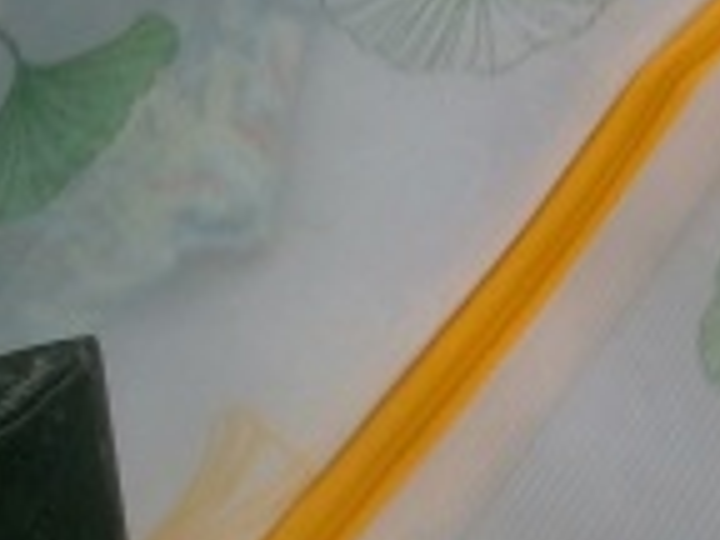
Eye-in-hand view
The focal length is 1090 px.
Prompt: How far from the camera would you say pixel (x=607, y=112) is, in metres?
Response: 0.174 metres

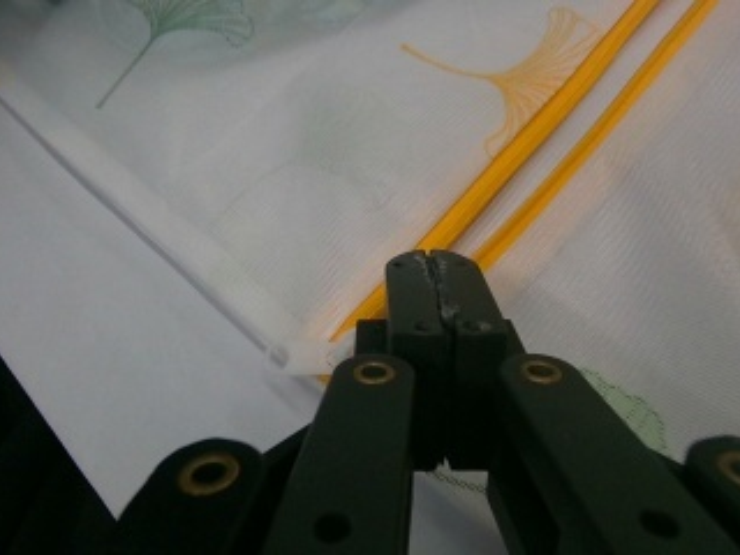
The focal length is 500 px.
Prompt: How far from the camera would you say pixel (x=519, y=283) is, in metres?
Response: 0.115 metres

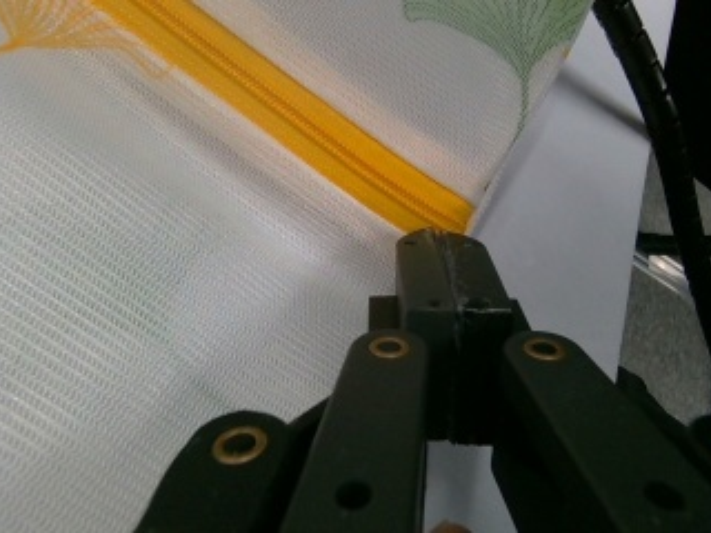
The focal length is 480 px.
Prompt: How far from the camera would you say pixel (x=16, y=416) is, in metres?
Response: 0.081 metres

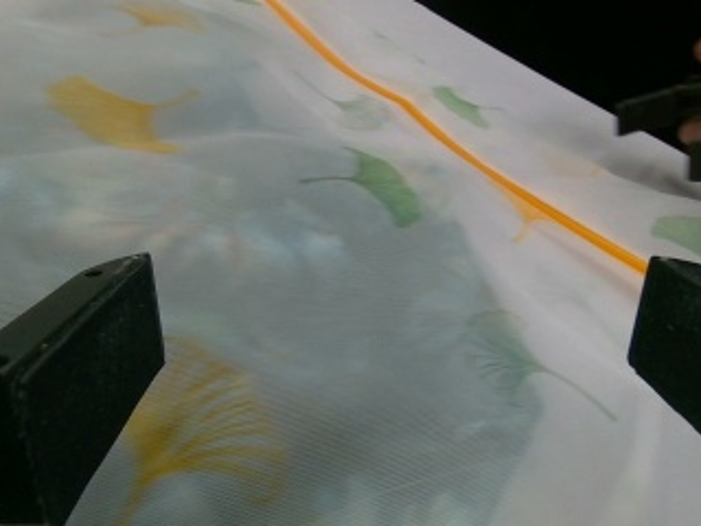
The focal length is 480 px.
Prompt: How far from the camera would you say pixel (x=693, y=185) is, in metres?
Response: 0.371 metres

